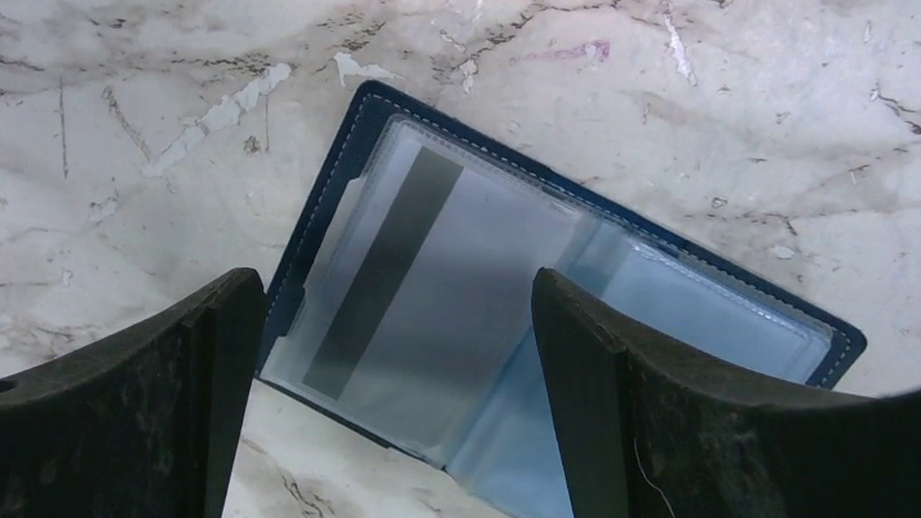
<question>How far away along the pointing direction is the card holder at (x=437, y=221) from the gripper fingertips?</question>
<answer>2.4 cm.</answer>
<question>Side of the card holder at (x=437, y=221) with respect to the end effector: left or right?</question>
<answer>Right.</answer>
